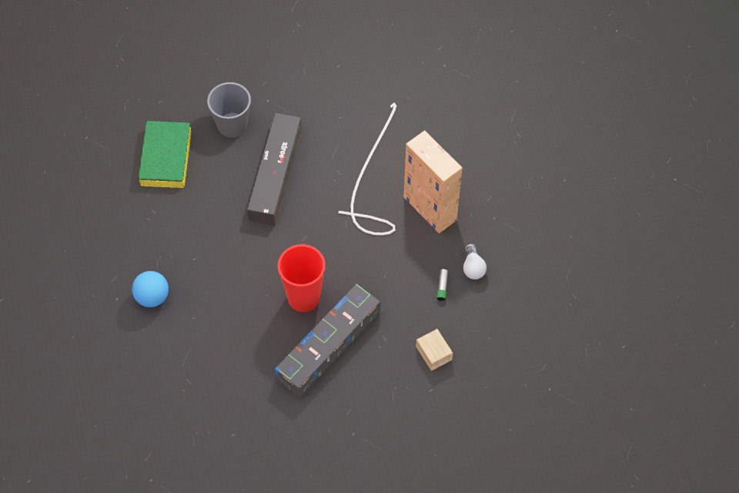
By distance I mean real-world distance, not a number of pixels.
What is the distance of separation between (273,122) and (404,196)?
0.823ft

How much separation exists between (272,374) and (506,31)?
76.0 cm

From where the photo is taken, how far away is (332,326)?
2439 millimetres

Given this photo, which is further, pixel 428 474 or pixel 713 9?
pixel 713 9

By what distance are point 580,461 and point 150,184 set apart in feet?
2.721

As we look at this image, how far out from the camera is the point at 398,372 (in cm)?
244.3

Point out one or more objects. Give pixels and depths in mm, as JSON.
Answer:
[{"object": "cup", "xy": [302, 272], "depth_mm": 2481}, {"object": "bulb", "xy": [473, 263], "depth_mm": 2493}]

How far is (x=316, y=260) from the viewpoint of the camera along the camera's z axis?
243.7 cm

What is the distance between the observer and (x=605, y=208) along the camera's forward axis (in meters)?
2.583

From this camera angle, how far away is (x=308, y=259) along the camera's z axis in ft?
8.038

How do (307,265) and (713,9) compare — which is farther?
(713,9)

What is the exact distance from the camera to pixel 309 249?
2.425 meters

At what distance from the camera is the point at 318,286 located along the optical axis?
7.951ft

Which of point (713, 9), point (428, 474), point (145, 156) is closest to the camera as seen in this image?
point (428, 474)

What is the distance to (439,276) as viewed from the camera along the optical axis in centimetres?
250.9

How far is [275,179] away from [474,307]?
1.266 feet

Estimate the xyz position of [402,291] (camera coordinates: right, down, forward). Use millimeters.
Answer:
(52, 72, 2509)

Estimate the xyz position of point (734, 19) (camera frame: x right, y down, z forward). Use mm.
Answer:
(642, -398, 2766)
